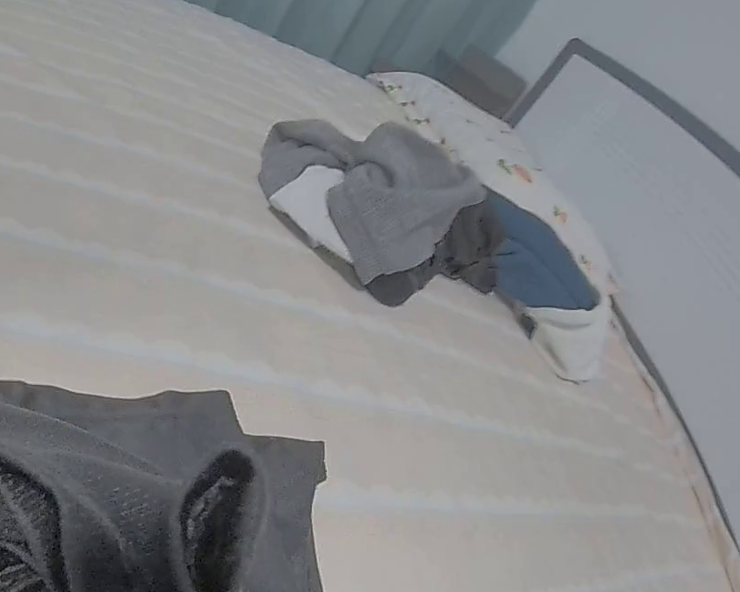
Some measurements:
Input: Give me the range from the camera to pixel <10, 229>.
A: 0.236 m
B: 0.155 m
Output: A
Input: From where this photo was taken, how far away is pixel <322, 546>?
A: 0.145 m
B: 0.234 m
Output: B
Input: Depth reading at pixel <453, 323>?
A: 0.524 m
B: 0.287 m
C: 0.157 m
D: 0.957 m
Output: A
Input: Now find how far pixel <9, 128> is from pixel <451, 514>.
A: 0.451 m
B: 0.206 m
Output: A
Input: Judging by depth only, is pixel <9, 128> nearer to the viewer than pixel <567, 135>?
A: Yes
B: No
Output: A
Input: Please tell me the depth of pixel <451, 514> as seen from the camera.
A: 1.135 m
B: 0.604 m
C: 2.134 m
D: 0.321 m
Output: D
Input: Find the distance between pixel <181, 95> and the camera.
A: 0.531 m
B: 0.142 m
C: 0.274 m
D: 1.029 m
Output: A
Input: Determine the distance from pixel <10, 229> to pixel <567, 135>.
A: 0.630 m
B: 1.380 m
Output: B
